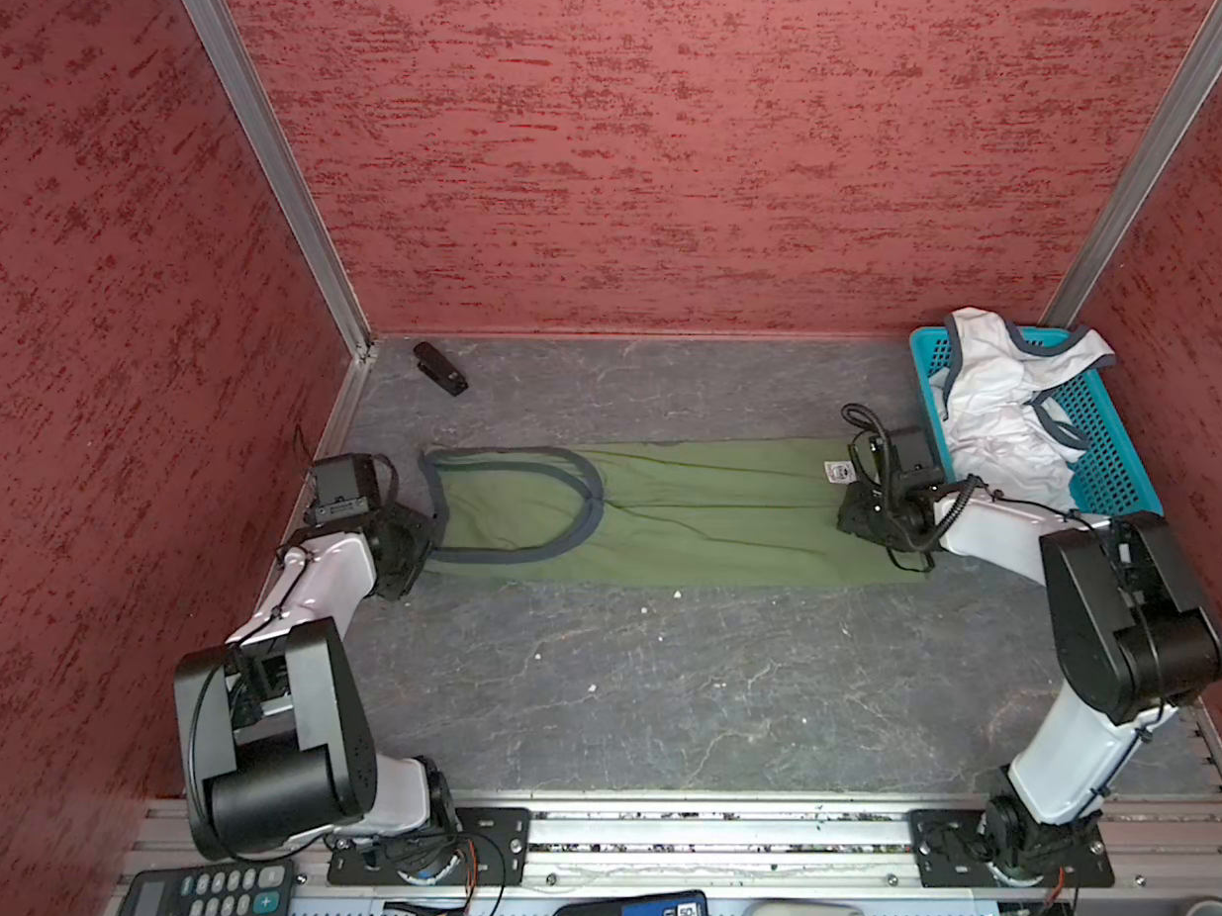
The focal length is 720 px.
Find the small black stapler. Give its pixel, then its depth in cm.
(428, 358), 117.1 cm
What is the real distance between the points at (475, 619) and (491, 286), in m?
0.545
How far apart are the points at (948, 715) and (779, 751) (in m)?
0.208
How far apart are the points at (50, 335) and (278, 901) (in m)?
0.584
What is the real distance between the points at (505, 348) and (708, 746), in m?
0.717
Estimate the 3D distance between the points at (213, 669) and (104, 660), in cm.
39.8
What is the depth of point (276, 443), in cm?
103.2
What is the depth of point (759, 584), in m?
0.953
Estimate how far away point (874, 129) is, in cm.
96.9
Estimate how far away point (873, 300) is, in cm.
121.3
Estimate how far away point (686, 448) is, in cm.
109.6
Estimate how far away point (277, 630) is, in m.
0.471
